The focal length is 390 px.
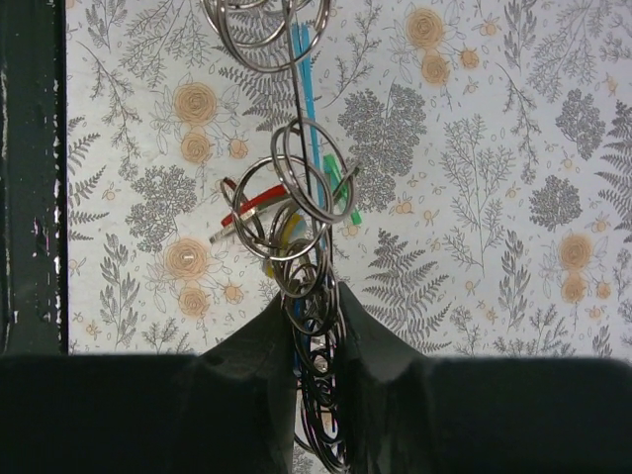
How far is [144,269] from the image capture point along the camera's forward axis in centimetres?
36.9

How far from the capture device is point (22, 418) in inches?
1.23

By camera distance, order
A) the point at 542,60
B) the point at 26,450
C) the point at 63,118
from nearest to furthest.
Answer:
the point at 26,450 → the point at 63,118 → the point at 542,60

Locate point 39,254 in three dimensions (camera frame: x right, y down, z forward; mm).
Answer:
(-256, 17, 356)

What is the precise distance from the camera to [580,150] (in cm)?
41.5

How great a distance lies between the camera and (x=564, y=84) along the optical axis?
0.408 meters

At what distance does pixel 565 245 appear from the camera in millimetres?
420

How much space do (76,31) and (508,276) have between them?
1.595 feet

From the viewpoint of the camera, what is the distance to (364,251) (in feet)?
1.290

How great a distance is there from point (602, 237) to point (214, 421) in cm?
50.7

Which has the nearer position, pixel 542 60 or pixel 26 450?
pixel 26 450

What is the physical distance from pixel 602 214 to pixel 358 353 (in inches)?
18.30

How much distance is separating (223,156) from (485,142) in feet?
0.878

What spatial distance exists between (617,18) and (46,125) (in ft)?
1.918

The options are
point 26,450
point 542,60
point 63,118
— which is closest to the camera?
point 26,450

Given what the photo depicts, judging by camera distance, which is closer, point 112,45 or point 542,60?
point 112,45

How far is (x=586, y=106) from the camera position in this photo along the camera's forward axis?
1.353ft

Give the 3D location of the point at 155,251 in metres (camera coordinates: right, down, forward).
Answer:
(-0.153, 0.014, 0.369)

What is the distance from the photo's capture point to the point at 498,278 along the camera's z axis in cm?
41.3

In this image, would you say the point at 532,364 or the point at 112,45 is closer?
the point at 532,364

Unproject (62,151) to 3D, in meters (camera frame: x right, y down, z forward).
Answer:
(-0.232, -0.078, 0.354)

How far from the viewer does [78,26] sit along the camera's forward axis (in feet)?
1.145

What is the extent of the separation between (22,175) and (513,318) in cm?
50.8
